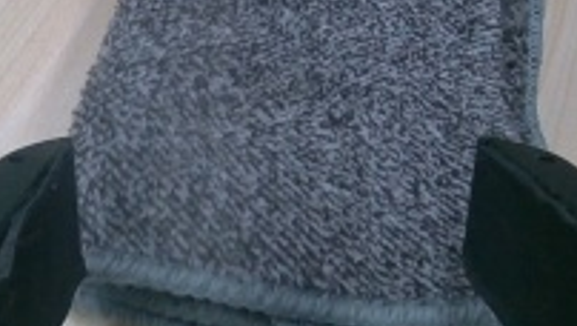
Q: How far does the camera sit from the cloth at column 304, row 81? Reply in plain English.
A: Roughly 15.6 cm from the viewpoint.
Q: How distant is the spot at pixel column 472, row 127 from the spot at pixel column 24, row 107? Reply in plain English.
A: Straight line: 11.5 cm.
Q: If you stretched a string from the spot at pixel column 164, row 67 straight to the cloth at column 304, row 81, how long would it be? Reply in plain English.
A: Roughly 3.5 cm.
